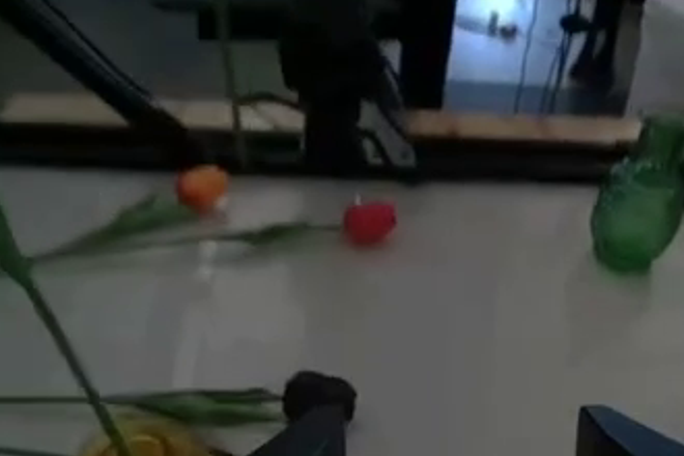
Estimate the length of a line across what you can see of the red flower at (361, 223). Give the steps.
Actual size ~ 4.4 cm
Edge pixels: (343, 223), (394, 223)
Size in the image = 394 - 343 = 51 px
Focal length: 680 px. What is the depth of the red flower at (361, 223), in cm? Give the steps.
Distance = focal length * actual size / size in the image = 680 * 4.4 / 51 = 58.7 cm
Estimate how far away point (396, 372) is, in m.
0.467
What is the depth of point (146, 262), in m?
0.539
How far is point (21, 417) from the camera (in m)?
0.407
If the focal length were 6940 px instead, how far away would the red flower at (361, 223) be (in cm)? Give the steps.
Distance = focal length * actual size / size in the image = 6940 * 4.4 / 51 = 598.7 cm
